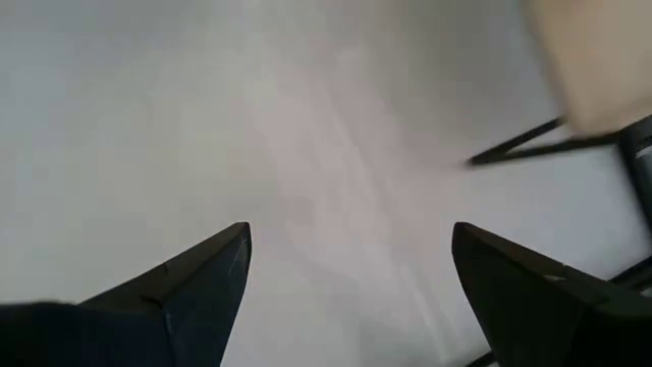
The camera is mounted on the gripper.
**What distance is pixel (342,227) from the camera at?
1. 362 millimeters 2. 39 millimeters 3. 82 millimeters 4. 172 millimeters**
1.

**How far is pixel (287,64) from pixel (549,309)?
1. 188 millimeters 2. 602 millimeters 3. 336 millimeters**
3.

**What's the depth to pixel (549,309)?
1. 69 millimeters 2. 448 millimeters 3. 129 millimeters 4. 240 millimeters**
1.

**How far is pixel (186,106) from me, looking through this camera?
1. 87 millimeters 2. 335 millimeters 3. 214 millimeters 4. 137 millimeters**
2.

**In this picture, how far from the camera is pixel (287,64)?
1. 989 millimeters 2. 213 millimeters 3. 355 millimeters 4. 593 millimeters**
3.

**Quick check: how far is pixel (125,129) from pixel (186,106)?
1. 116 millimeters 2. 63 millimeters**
2.

